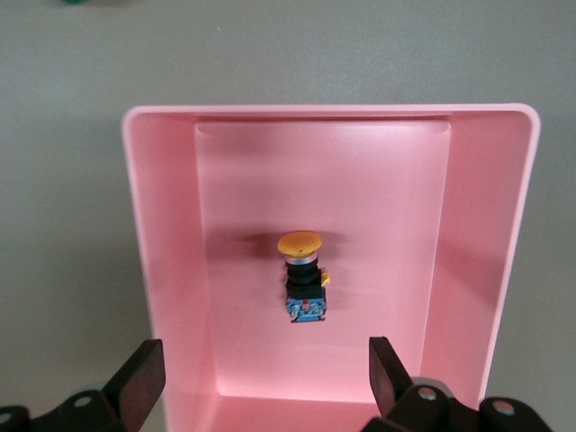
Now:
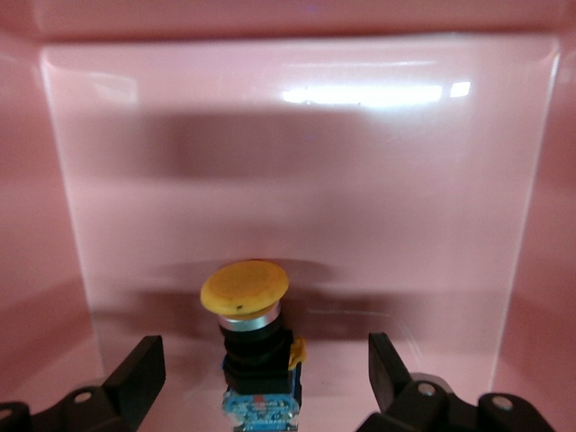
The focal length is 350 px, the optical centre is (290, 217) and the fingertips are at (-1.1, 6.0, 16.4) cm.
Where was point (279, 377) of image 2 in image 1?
[316, 289]
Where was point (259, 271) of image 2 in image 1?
[307, 235]
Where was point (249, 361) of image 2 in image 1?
[301, 281]
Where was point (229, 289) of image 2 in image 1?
[294, 243]
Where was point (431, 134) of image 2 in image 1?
[391, 167]
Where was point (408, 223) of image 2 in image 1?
[382, 211]
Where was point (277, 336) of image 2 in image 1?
[315, 268]
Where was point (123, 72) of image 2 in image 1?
[235, 131]
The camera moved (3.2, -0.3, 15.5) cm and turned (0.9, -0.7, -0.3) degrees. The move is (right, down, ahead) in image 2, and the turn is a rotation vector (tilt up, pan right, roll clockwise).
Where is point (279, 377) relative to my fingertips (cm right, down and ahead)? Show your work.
Same point in image 1: (316, 289)
Lens distortion: small
Corrected for the turn = (316, 289) rotated by (-0.9, 0.7, 0.3) degrees = (320, 295)
Shift in y = 295 - 377 = -82 px
Pixels from centre = 295 - 217 = 78 px
Depth = (focal length × move down - pixels from centre × move ahead) / shift = (350 × (-0.3) - 78 × 15.5) / (-82) = (-105 - 1209) / (-82) = -1314 / (-82) = 16.0 cm
Right of the camera = (x - centre x) × depth / focal length = (279 - 290) × 16.0 / 350 = -0.5 cm
Down from the camera = (y - centre y) × depth / focal length = (377 - 217) × 16.0 / 350 = 7.3 cm
From the fingertips = (right, down, depth) - fingertips = (-0.5, 7.3, 16.0) - (-1.1, 6.0, 16.4) = (0.6, 1.3, -0.4) cm
Would the fingertips close on that exact spot? maybe
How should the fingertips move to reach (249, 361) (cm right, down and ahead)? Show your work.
Same point in image 1: (301, 281)
Lens distortion: small
Corrected for the turn = (301, 281) rotated by (-0.9, 0.7, 0.3) degrees = (305, 287)
Shift in y = 287 - 361 = -74 px
Pixels from centre = 287 - 217 = 70 px
Depth = (focal length × move down - pixels from centre × move ahead) / shift = (350 × (-0.3) - 70 × 15.5) / (-74) = (-105 - 1085) / (-74) = -1190 / (-74) = 16.1 cm
Right of the camera = (x - centre x) × depth / focal length = (249 - 290) × 16.1 / 350 = -1.9 cm
Down from the camera = (y - centre y) × depth / focal length = (361 - 217) × 16.1 / 350 = 6.6 cm
From the fingertips = (right, down, depth) - fingertips = (-1.9, 6.6, 16.1) - (-1.1, 6.0, 16.4) = (-0.8, 0.6, -0.3) cm
Would the fingertips close on that exact spot? yes
